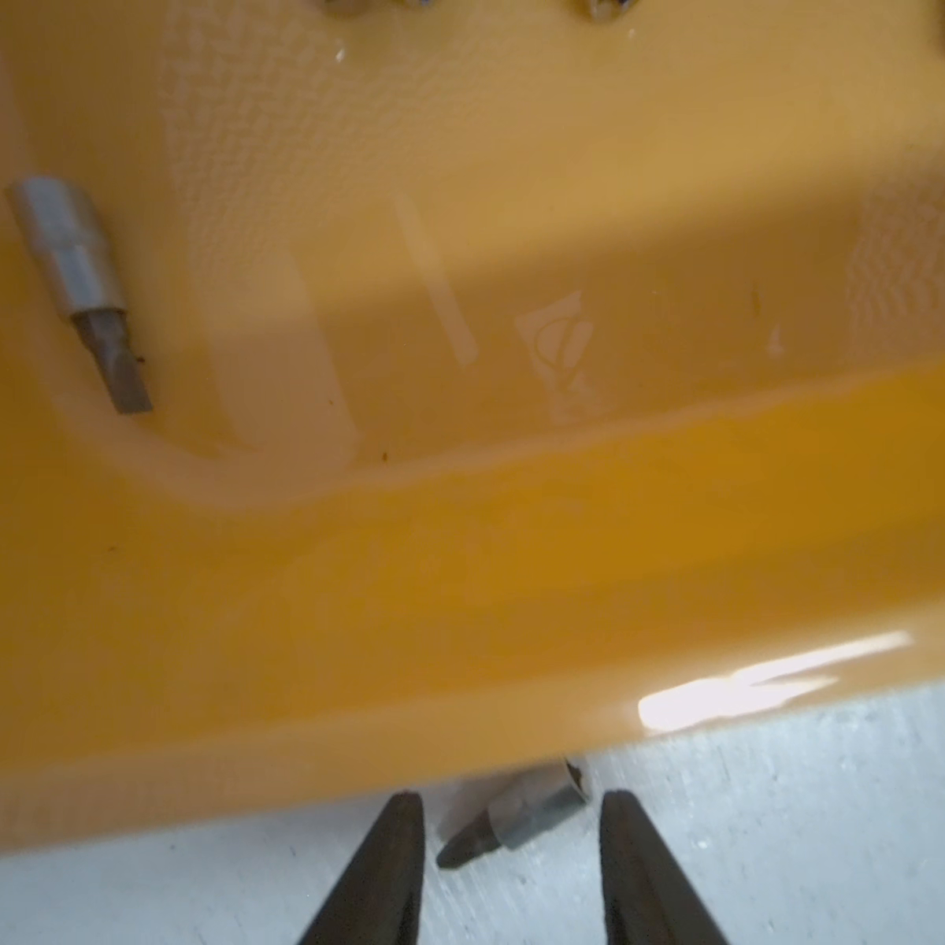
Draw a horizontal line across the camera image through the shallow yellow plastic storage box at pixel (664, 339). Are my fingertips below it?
Yes.

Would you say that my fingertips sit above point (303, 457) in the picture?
No.

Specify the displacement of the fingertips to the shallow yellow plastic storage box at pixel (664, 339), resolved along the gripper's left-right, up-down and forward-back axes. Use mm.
34 mm to the right / 68 mm up / 31 mm forward.

